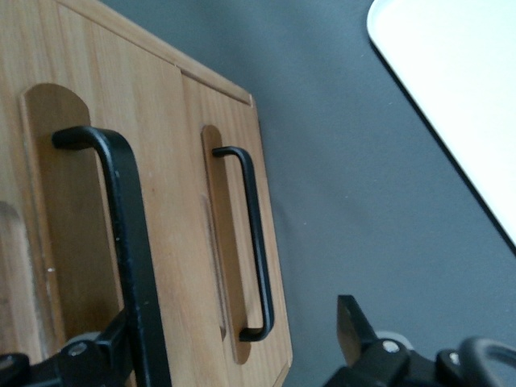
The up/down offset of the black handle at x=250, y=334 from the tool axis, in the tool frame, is 8.2 centimeters down.
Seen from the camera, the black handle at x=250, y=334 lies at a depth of 26.7 centimeters.
